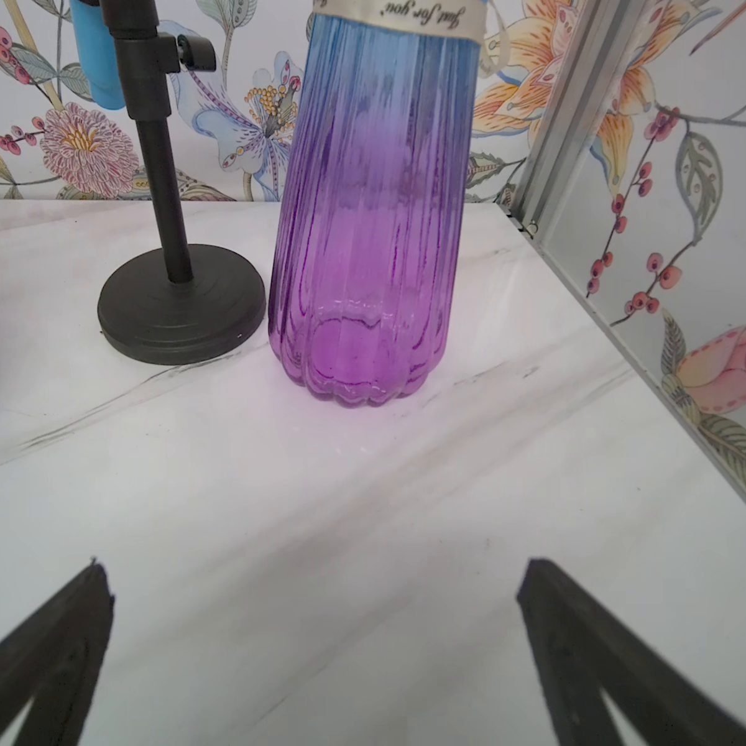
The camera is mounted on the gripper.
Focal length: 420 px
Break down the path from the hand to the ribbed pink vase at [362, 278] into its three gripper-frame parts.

0.020 metres to the right, 0.035 metres up, 0.118 metres forward

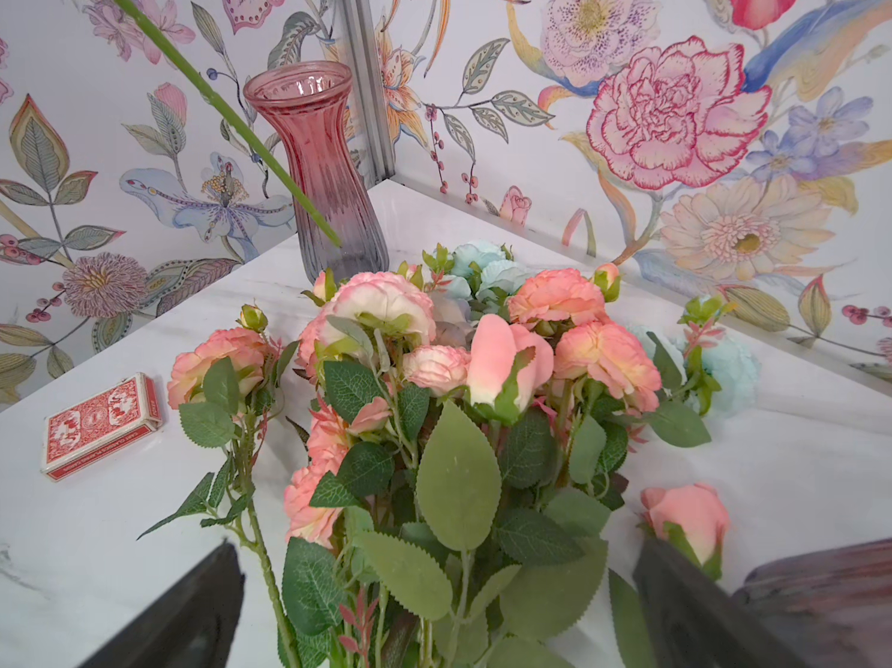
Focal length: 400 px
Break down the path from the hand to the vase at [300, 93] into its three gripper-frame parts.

0.129 metres to the left, 0.116 metres up, 0.363 metres forward

